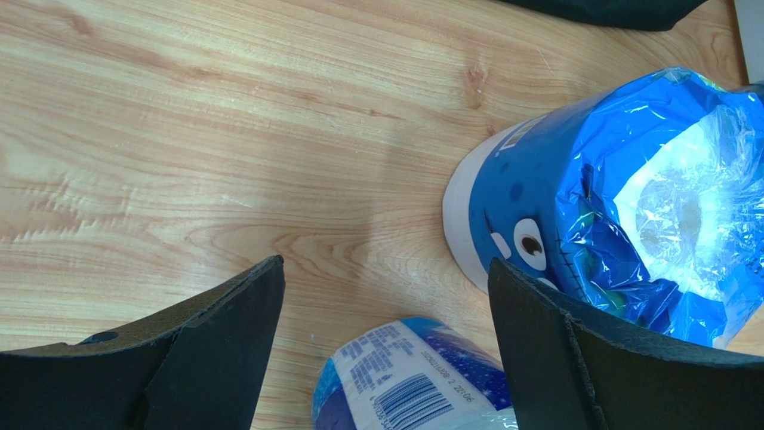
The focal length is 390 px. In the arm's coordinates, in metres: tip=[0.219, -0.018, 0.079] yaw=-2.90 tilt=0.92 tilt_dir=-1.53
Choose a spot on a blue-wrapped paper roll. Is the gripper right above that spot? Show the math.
Blue-wrapped paper roll: pixel (409, 380)
Going straight down, the gripper lands at: (352, 253)
Offset right in the image ≈ 0.011 m
Offset up in the image ≈ -0.045 m
Image right, in the arm's axes = (cos(yaw), sin(yaw)) = (cos(-2.90), sin(-2.90)) = (-0.971, -0.239)
Image up, in the arm's axes = (-sin(yaw), cos(yaw)) = (0.239, -0.971)
Move = offset right × image right + offset up × image up = 0.011 × (-0.971, -0.239) + (-0.045) × (0.239, -0.971) = (-0.021, 0.041) m
Goal = tip + move = (0.219, -0.018) + (-0.021, 0.041) = (0.198, 0.023) m
Distance to move = √((-0.021)² + 0.041²) = 0.046 m
Lined up (within 0.02 m)? 0.046 ≥ 0.02, so no
